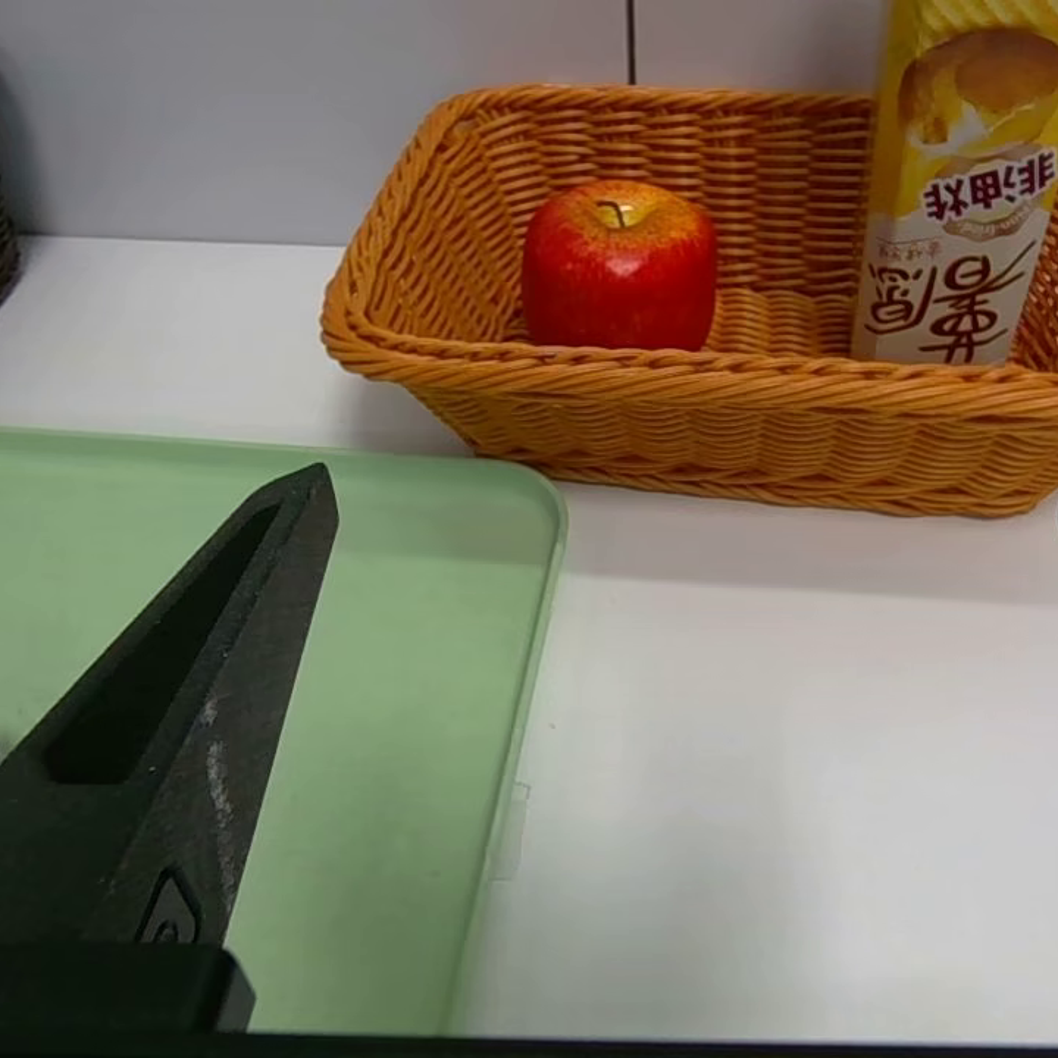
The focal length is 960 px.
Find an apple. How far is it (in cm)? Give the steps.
Location: (622, 240)
Edge pixels: (524, 260), (716, 267)
Size in pixels = sqrt((716 - 524)^2 + (267 - 260)^2) = 192 px
True size ≈ 7.4 cm
Depth = focal length * true size / size in pixels = 960 * 7.4 / 192 = 37.0 cm
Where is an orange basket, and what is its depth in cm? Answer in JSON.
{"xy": [764, 420], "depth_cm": 32.5}
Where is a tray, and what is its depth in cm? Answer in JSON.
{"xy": [93, 509], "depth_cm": 39.4}
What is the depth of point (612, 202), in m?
0.368
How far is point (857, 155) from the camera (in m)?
0.412
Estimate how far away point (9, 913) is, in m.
0.067
